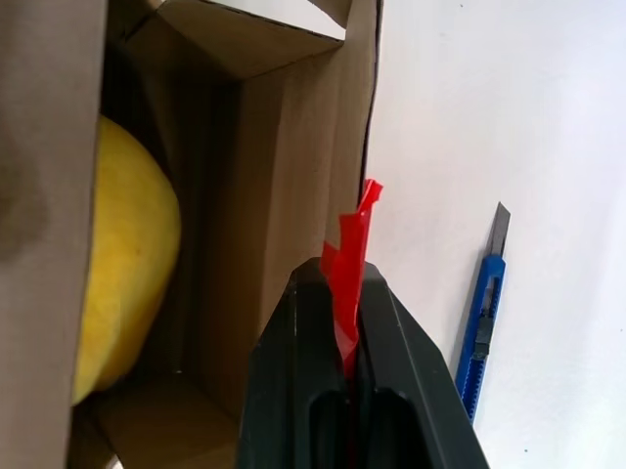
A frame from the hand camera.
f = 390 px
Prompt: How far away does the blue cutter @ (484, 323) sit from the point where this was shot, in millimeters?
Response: 204 millimeters.

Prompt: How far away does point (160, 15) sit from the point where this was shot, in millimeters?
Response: 96 millimeters.

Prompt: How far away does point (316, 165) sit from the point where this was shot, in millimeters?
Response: 105 millimeters.

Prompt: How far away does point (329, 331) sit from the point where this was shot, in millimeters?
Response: 63 millimeters.

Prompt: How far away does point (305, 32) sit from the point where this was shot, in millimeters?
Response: 97 millimeters.

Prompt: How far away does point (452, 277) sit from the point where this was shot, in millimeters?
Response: 214 millimeters.

